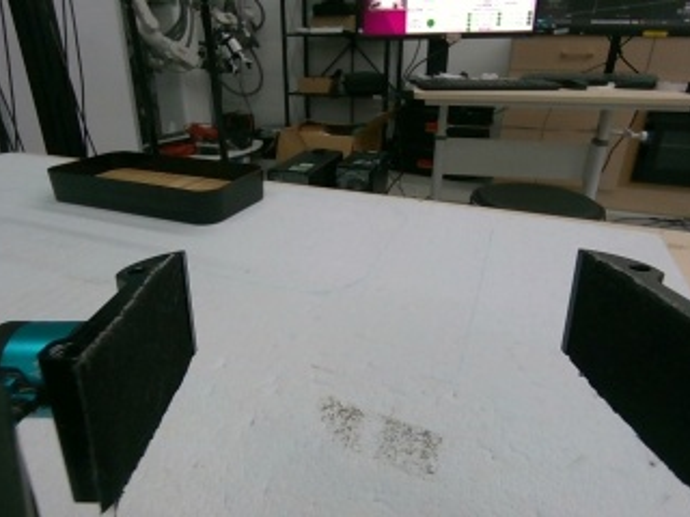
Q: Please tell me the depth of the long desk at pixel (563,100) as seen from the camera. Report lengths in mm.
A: 1438 millimeters.
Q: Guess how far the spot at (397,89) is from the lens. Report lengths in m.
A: 3.029 meters.
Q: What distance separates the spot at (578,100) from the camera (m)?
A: 1.431 meters.
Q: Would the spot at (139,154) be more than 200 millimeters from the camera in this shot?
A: Yes.
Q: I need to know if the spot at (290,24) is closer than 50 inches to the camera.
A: No.
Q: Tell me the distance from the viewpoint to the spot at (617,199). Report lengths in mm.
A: 2480 millimeters.
